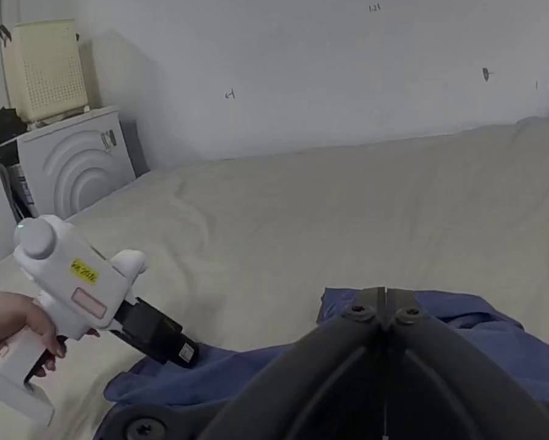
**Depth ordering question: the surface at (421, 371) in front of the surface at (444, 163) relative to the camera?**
yes

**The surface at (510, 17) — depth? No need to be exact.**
76 cm

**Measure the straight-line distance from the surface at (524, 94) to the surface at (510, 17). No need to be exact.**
27 cm

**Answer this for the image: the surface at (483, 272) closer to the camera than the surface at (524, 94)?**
yes

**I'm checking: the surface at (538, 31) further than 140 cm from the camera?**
no

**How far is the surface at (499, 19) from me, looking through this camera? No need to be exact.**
79 cm

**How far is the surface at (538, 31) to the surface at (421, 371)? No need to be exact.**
119 cm

